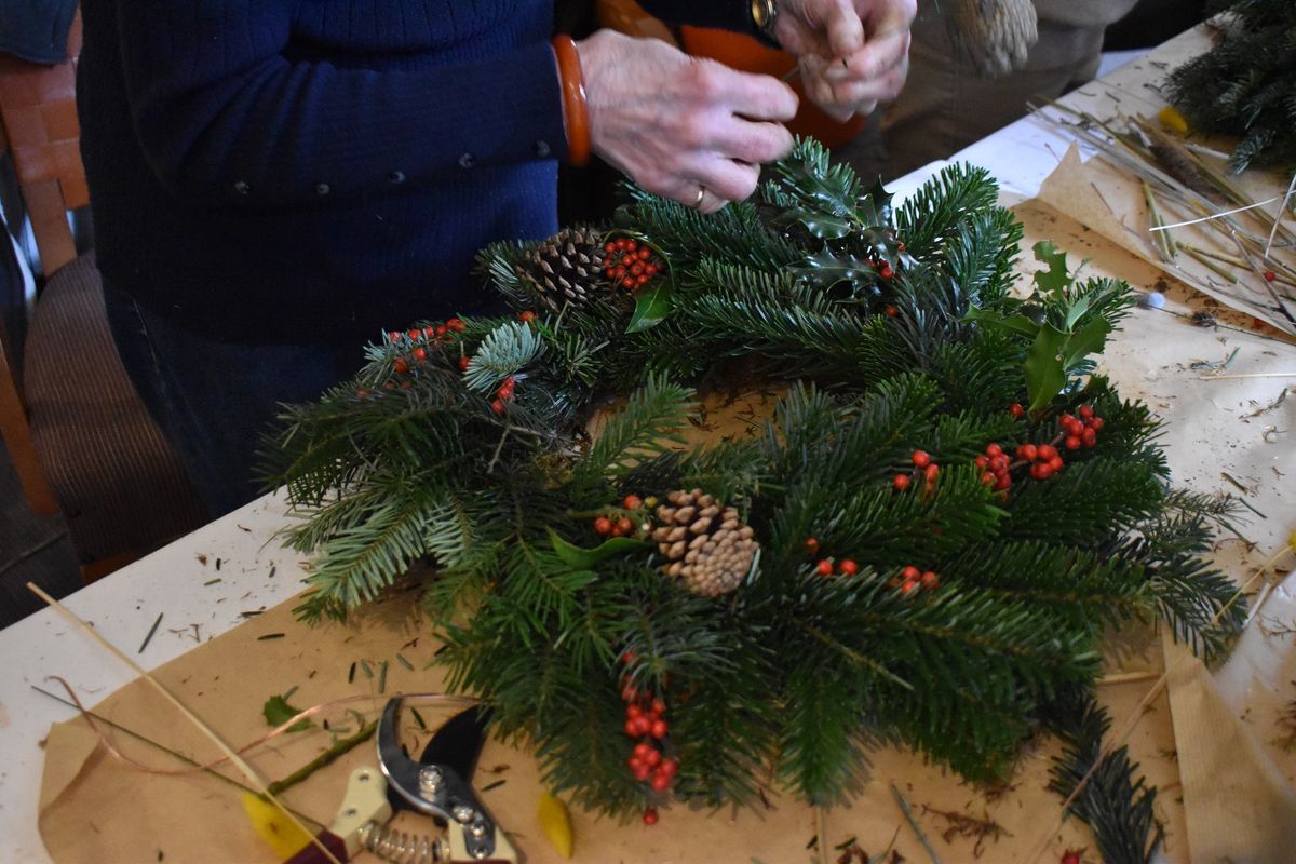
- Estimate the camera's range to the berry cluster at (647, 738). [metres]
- ~0.634 meters
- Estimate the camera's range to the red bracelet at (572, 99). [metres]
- ~0.789 meters
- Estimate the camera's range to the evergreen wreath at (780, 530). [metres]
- ~0.684 meters
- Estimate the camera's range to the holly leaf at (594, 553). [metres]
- ~0.664 meters
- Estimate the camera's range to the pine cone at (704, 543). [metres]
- ~0.661 meters
